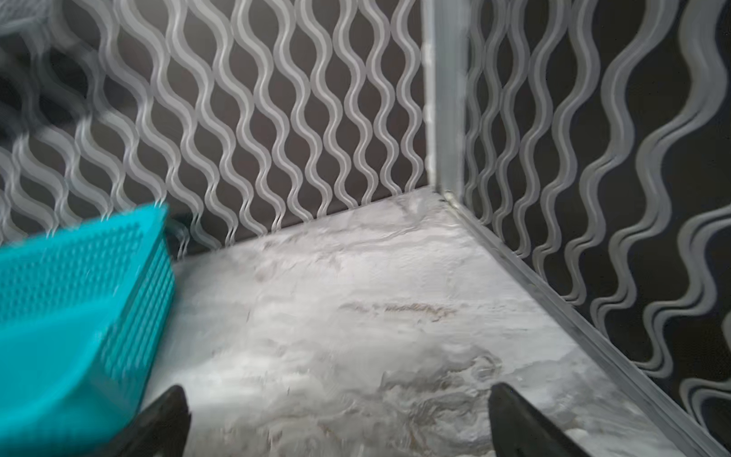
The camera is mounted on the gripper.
Prompt: If I'm looking through this camera, how far away is the teal perforated basket near [62, 341]? Use a full sentence.
Response: Looking through the camera, the teal perforated basket near [62, 341] is about 36.0 cm away.

Prompt: Along the viewing direction, how far away is pixel [176, 399]? Use a full sentence.
Response: The distance from the camera to pixel [176, 399] is 8.4 cm.

Prompt: Along the viewing direction, how far away is pixel [0, 234]? Use a full sentence.
Response: Pixel [0, 234] lies at roughly 41.1 cm from the camera.

Prompt: What's the distance between the teal perforated basket near [62, 341] and pixel [176, 399]? Use a full sentence.
Response: Measured point to point, the teal perforated basket near [62, 341] and pixel [176, 399] are 44.6 cm apart.

Prompt: I need to know: is pixel [326, 274] over 20 cm from the camera? True or false?
Response: True

Prompt: I'd like to know the distance between pixel [53, 375] and pixel [326, 274]. Use a full sentence.
Response: From pixel [53, 375] to pixel [326, 274] it is 33.5 cm.

Prompt: how far pixel [530, 11] from pixel [0, 234]
Use a full sentence.
Response: The actual distance between pixel [530, 11] and pixel [0, 234] is close to 74.4 cm.

